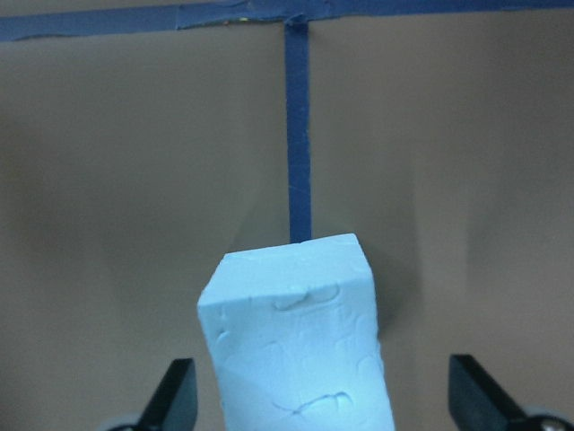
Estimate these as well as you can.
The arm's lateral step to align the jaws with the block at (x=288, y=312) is 1.2 centimeters to the left.
